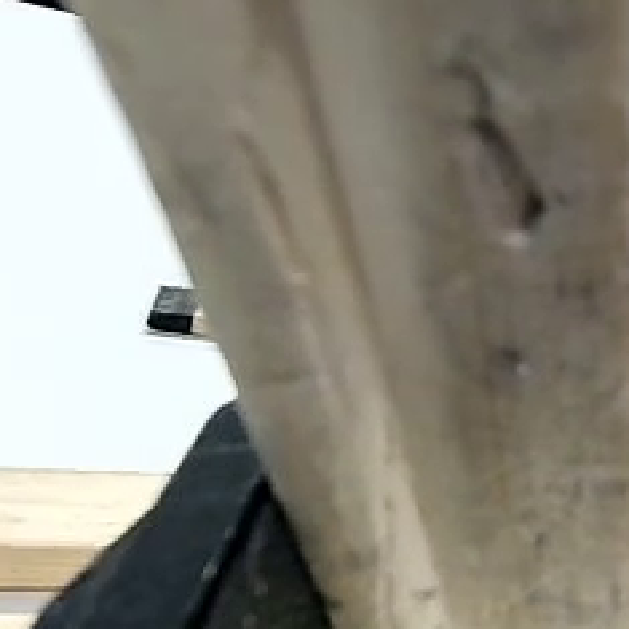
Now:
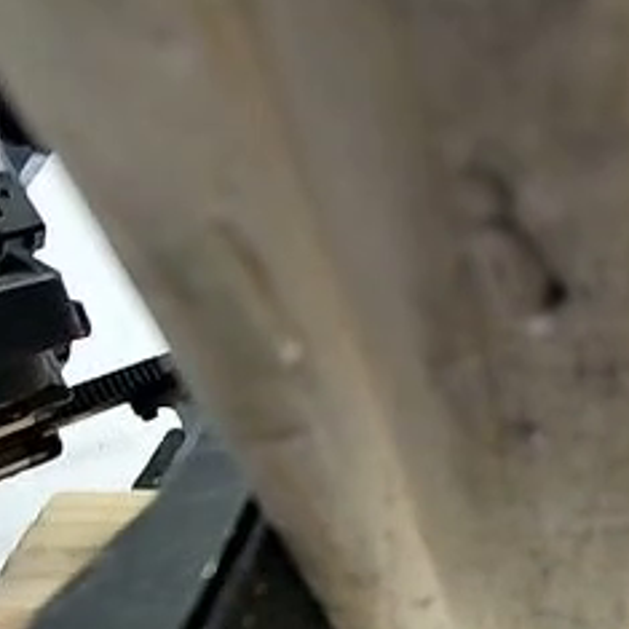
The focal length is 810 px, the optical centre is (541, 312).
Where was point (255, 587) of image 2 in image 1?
on the gripper
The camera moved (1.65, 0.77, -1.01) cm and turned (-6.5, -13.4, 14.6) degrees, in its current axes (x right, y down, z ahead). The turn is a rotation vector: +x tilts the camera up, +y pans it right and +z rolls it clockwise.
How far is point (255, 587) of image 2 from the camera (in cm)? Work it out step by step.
Match in image 1: it moves with the camera, so can't triangulate
Depth ~ 6.0 cm
